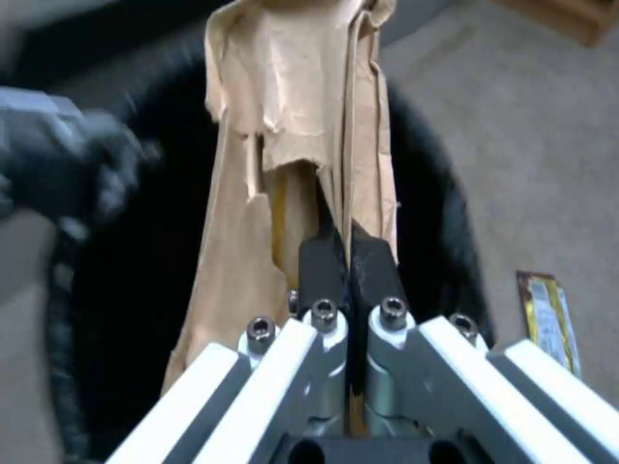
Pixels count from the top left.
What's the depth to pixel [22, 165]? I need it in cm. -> 13.1 centimeters, roughly.
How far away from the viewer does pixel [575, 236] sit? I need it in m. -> Maybe 0.610 meters.
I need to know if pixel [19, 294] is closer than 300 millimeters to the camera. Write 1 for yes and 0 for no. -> 0
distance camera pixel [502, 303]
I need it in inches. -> 21.1 inches, roughly.
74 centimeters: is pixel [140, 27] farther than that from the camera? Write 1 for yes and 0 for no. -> 0
